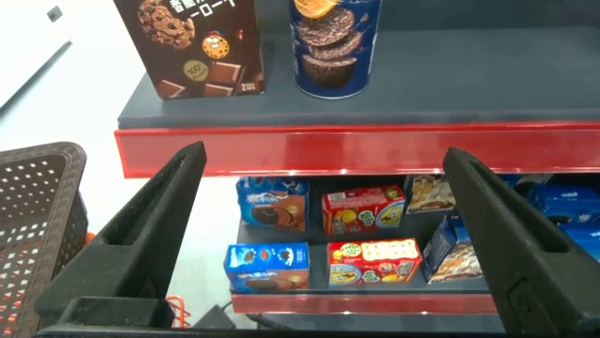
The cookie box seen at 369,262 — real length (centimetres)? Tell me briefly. The longest measurement of the cookie box seen at 369,262 is around 14.3 centimetres.
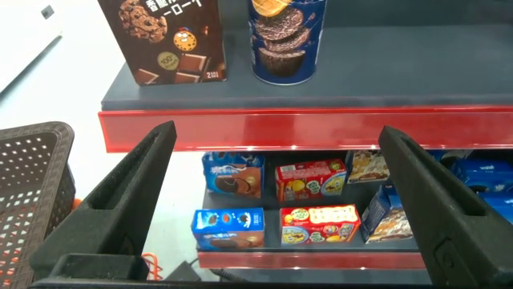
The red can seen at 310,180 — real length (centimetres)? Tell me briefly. The longest measurement of the red can seen at 310,180 is around 14.0 centimetres.
